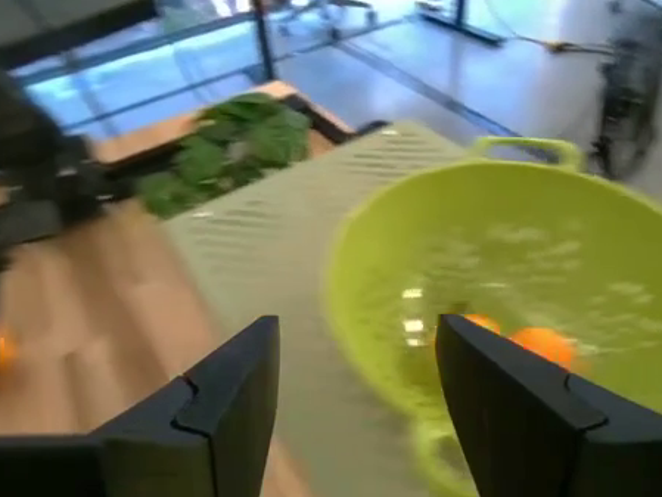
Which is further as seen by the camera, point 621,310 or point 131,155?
point 131,155

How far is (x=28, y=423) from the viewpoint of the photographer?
40.2cm

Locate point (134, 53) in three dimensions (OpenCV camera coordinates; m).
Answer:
(-1.416, -1.406, 3.392)

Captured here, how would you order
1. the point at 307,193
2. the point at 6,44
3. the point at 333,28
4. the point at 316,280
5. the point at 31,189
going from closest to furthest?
1. the point at 316,280
2. the point at 307,193
3. the point at 31,189
4. the point at 6,44
5. the point at 333,28

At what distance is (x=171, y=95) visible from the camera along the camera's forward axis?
112.57 inches

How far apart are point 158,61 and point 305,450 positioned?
11.668 ft

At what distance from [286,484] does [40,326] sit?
0.313 m

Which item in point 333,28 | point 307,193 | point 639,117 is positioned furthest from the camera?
point 333,28

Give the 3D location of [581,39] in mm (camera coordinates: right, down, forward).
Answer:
(1482, -1240, 2830)

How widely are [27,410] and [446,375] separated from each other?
0.445 metres

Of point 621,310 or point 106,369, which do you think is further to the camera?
point 106,369

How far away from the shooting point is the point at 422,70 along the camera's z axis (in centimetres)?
281.5

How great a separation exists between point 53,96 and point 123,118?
65.7 cm

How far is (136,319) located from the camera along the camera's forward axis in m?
0.480

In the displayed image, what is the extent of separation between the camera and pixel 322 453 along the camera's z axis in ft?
0.693

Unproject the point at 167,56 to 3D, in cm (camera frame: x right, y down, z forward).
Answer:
(-114.5, -134.1, 329.5)

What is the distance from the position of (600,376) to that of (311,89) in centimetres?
275.9

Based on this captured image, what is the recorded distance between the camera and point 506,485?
76 mm

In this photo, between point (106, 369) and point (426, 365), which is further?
point (106, 369)

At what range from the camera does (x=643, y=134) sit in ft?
5.510

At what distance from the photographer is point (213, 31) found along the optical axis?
3.524 m

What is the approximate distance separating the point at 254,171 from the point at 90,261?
0.737 ft

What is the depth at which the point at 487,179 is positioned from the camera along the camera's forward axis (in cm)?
24.1
